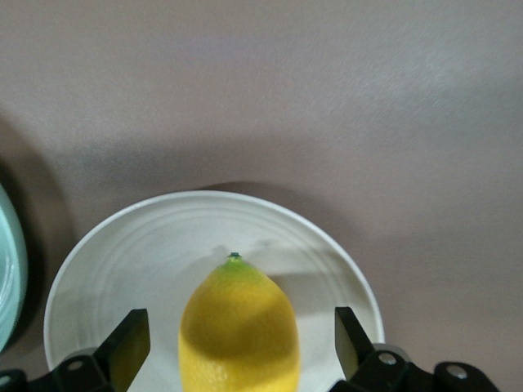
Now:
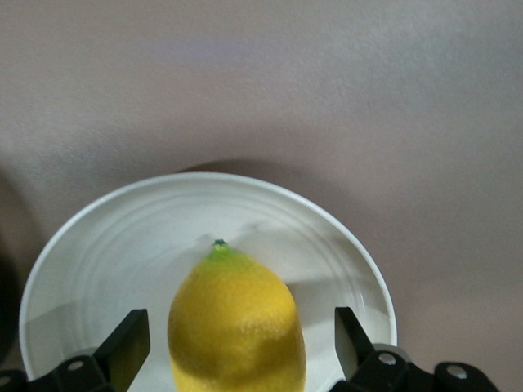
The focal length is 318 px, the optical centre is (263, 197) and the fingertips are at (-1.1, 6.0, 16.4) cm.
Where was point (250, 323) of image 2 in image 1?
[257, 330]
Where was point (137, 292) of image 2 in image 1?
[153, 290]
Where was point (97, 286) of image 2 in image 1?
[116, 281]
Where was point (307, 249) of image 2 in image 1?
[311, 270]
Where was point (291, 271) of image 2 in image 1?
[294, 287]
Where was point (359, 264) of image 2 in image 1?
[354, 287]
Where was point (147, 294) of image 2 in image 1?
[161, 293]
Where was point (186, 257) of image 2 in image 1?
[202, 264]
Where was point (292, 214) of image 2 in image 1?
[301, 237]
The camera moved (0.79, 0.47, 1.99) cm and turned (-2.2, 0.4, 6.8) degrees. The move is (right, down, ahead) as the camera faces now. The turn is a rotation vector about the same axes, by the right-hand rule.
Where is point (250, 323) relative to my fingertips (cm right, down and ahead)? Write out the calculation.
Same point in image 1: (257, 330)
Lens distortion: small
Without the rotation = (257, 330) rotated by (2.2, -0.4, -6.8) degrees = (270, 316)
Parallax in x = 270 - 250 = 20 px
Pixels from centre = 270 - 263 = 7 px
Depth = (focal length * move right - pixels from centre * move ahead) / parallax = (318 * 0.79 - 7 * 1.99) / 20 = (251.22 - 13.93) / 20 = 237.29 / 20 = 11.9 cm
Right of the camera = (x - centre x) * depth / focal length = (250 - 263) * 11.9 / 318 = -0.5 cm
Down from the camera = (y - centre y) * depth / focal length = (323 - 197) * 11.9 / 318 = 4.7 cm
Offset = (right, down, depth) - fingertips = (-0.5, 4.7, 11.9) - (-1.1, 6.0, 16.4) = (0.6, -1.3, -4.5) cm
Between the fingers? maybe
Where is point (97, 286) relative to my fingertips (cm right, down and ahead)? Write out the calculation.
Same point in image 1: (116, 281)
Lens distortion: small
Without the rotation = (116, 281) rotated by (2.2, -0.4, -6.8) degrees = (125, 285)
Parallax in x = 125 - 97 = 28 px
Pixels from centre = 125 - 263 = -138 px
Depth = (focal length * move right - pixels from centre * move ahead) / parallax = (318 * 0.79 - (-138) * 1.99) / 28 = (251.22 - (-274.62)) / 28 = 525.84 / 28 = 18.8 cm
Right of the camera = (x - centre x) * depth / focal length = (97 - 263) * 18.8 / 318 = -9.8 cm
Down from the camera = (y - centre y) * depth / focal length = (286 - 197) * 18.8 / 318 = 5.3 cm
Offset = (right, down, depth) - fingertips = (-9.8, 5.3, 18.8) - (-1.1, 6.0, 16.4) = (-8.7, -0.7, 2.4) cm
Between the fingers? no
